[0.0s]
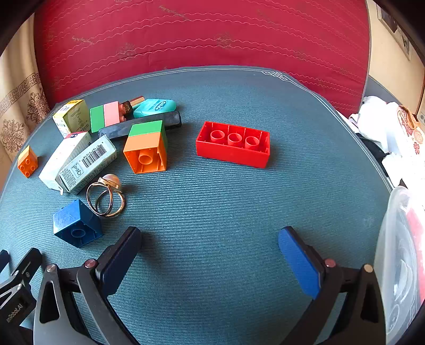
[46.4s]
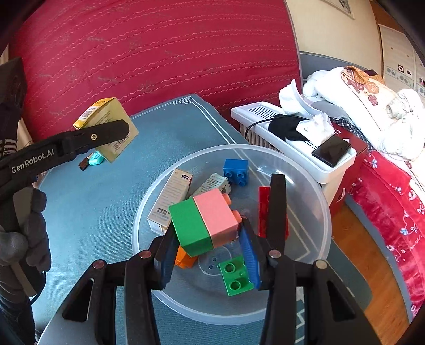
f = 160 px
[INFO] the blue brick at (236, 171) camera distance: 21.1 centimetres
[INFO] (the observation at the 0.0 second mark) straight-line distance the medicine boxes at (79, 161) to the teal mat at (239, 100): 23.0 centimetres
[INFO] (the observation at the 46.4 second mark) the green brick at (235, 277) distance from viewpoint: 11.5 centimetres
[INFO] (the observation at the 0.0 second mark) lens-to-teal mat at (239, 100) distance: 23.1 centimetres
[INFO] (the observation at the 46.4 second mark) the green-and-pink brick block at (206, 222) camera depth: 9.8 centimetres
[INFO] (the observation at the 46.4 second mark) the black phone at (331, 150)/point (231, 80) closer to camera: the black phone at (331, 150)
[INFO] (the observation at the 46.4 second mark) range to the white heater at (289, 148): 42.9 centimetres
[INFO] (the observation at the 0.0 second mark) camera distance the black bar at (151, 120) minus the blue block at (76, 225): 6.7 centimetres
